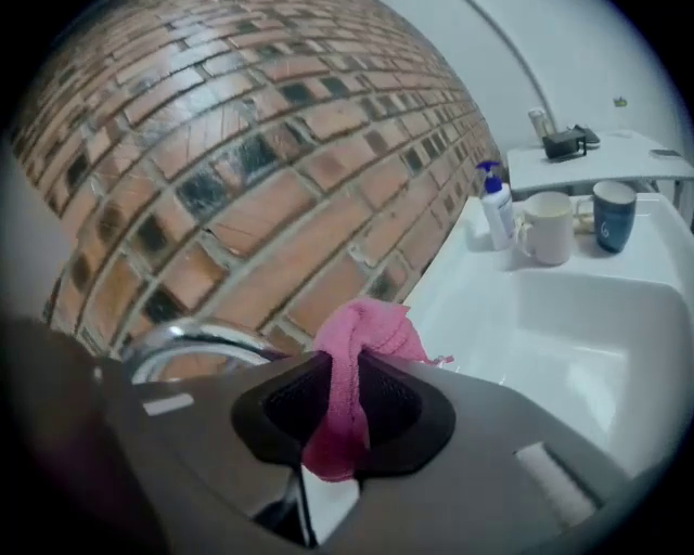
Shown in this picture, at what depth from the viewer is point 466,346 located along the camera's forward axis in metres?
0.18

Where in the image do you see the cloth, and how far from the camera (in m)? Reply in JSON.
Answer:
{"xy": [360, 345], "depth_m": 0.102}

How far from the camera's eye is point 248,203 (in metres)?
0.15

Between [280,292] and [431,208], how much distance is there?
29.8 centimetres

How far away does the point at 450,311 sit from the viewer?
23.4cm

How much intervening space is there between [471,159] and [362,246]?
537 millimetres

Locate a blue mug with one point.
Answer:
(614, 215)

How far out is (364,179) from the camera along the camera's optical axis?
0.689ft

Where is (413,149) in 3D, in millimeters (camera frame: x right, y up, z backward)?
(125, 239, -257)

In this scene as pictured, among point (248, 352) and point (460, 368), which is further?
point (460, 368)

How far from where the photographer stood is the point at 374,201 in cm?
22.0

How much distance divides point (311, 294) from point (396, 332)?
0.362 ft

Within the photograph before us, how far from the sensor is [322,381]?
0.09m

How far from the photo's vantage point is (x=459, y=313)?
0.22 meters

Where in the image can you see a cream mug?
(548, 228)

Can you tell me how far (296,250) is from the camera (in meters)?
0.17

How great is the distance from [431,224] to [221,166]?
0.33 m

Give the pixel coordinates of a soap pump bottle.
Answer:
[496, 206]

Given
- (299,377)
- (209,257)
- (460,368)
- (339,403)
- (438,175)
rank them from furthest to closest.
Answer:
1. (438,175)
2. (460,368)
3. (209,257)
4. (339,403)
5. (299,377)

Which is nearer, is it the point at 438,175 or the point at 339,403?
the point at 339,403

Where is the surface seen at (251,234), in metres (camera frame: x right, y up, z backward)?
(-0.099, 0.040, -0.150)
